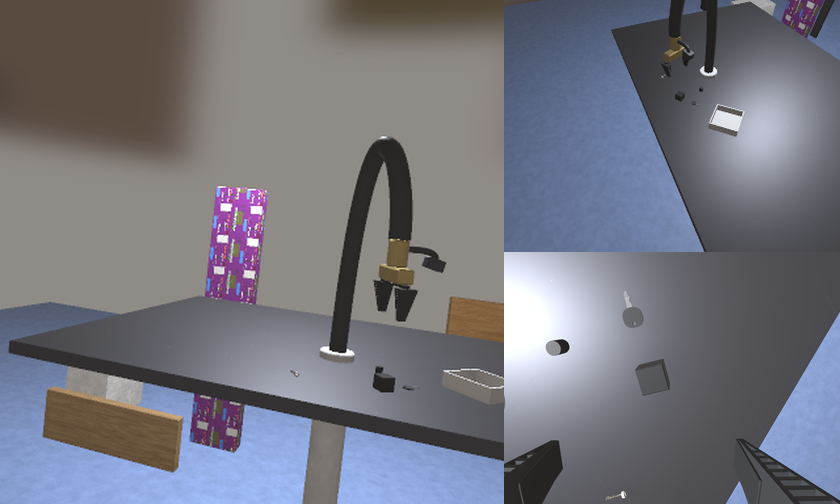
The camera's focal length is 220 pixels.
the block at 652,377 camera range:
240 millimetres
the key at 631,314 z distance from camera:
250 millimetres
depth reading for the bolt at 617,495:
311 millimetres
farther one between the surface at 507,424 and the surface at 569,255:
The surface at 507,424
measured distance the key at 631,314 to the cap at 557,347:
91 millimetres
